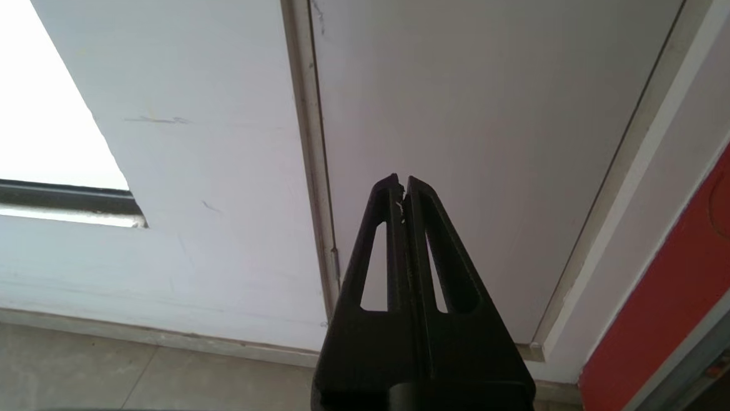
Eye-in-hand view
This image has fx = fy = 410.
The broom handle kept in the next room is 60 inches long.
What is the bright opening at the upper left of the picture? A window
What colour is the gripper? The gripper is black.
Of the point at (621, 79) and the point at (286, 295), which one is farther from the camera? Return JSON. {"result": "point at (286, 295)"}
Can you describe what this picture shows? A black two-fingered gripper points toward a pale wall with a closed white door-like panel, with a bright window on the left, a red surface on the right and a tiled floor below.
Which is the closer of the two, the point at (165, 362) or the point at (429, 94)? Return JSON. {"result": "point at (429, 94)"}
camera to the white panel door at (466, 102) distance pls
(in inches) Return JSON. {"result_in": 26.0}
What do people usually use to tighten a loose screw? A screwdriver
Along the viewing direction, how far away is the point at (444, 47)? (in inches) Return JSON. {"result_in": 24.1}
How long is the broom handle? The broom handle is 60 inches long.
